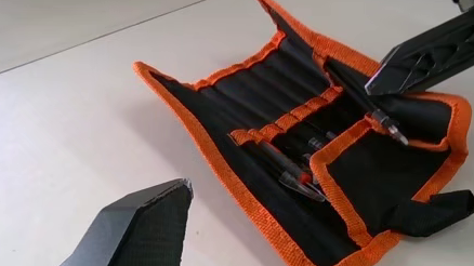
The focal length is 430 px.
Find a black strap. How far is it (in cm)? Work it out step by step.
Pixel: (411, 218)
Edges: (429, 201), (436, 231)
Size in pixels = sqrt((436 - 429)^2 + (231 - 201)^2) = 31 px
Actual size ≈ 1.7 cm
Depth = focal length * actual size / size in pixels = 430 * 1.7 / 31 = 23.6 cm
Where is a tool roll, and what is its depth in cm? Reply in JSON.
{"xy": [332, 189], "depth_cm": 22.8}
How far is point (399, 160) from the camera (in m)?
0.25
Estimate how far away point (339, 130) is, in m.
0.27
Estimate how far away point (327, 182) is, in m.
0.23
